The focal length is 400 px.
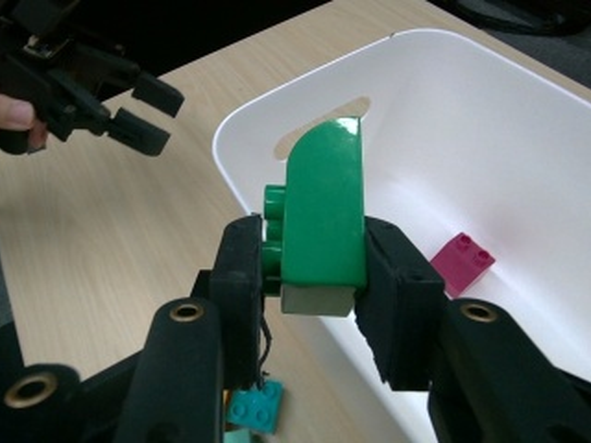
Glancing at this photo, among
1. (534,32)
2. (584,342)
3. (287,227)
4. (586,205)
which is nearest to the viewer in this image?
(287,227)

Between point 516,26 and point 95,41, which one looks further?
point 516,26

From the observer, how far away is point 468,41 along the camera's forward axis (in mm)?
254

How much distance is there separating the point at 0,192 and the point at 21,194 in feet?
0.085

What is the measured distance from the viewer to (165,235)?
0.365 meters

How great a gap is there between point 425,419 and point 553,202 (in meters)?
0.163

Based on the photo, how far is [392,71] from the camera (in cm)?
28.3

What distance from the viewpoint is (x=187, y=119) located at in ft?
1.485

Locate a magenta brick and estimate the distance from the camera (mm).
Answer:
(462, 261), 299 mm

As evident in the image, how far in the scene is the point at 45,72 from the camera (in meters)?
0.252

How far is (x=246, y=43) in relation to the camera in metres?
0.529

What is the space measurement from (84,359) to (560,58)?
173.6cm

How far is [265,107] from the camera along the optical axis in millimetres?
242

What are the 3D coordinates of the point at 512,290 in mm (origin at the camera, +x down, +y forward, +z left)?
(53, 313, -164)

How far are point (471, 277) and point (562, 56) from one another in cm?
156.1

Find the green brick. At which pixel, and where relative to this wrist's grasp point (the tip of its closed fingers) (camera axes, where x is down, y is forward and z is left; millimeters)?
[325,202], offset (-11, -17, -5)

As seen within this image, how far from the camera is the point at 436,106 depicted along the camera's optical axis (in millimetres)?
296

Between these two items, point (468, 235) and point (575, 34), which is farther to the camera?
point (575, 34)

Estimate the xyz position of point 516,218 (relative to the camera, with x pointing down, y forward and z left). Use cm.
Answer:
(-0.2, 29.4, -15.7)
